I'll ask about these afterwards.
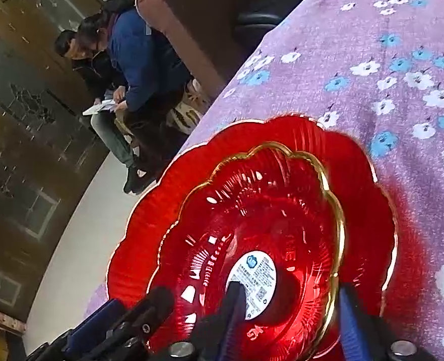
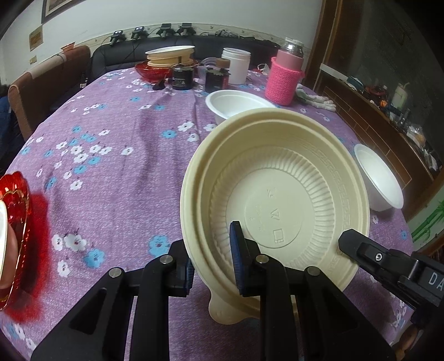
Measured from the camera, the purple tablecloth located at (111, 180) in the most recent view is nineteen centimetres away.
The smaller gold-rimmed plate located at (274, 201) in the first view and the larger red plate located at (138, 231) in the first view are eleven centimetres apart.
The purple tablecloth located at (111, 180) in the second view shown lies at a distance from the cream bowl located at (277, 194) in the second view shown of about nineteen centimetres.
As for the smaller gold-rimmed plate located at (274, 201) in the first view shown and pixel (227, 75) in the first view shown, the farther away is pixel (227, 75) in the first view shown.
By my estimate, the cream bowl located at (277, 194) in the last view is fifteen centimetres from the camera.
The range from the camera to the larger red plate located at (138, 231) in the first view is twenty-four centimetres.
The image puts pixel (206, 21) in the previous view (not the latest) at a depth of one hundred twenty-five centimetres.
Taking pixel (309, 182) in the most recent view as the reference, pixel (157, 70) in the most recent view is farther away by twenty-three centimetres.
